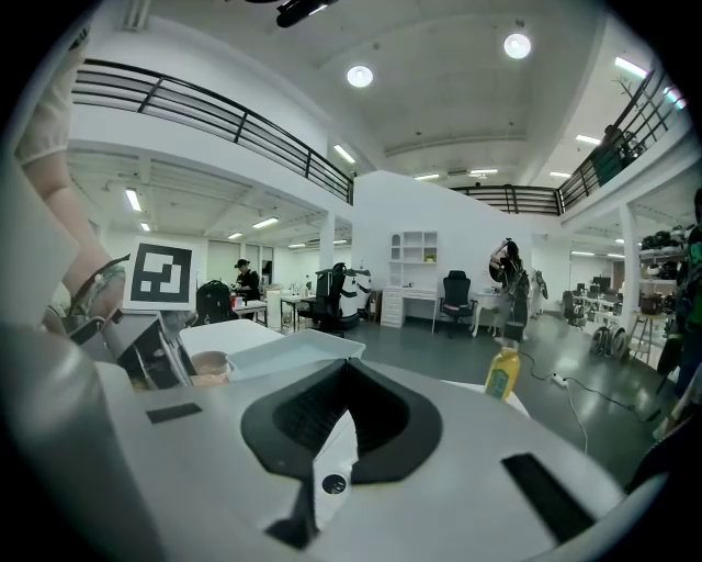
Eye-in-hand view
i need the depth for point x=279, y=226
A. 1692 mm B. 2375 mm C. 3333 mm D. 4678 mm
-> D
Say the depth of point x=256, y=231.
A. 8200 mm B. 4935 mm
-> B
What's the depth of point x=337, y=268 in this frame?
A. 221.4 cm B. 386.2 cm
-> A
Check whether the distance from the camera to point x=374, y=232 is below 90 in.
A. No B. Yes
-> A
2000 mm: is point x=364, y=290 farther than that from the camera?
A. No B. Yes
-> B
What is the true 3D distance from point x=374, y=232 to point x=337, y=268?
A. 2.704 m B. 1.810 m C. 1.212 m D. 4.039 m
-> B
